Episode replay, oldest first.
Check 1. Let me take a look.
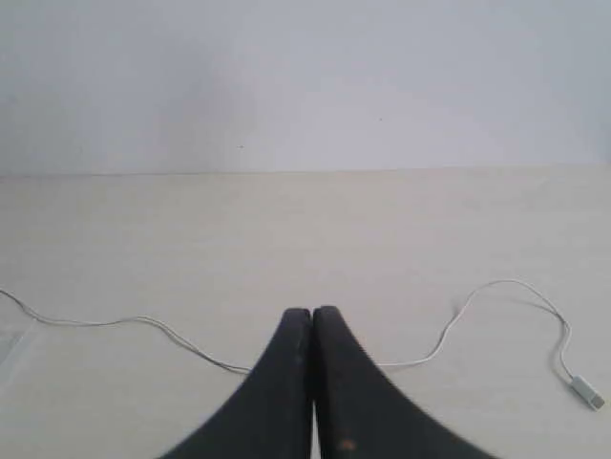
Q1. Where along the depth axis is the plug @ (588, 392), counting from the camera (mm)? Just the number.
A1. 346

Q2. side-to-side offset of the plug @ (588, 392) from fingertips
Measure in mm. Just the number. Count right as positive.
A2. 208

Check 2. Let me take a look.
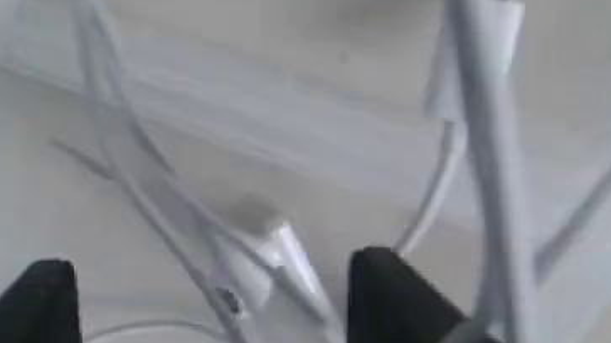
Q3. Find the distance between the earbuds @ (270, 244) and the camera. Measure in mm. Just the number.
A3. 164

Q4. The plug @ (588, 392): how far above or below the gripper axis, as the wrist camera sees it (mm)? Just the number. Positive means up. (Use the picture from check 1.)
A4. -171

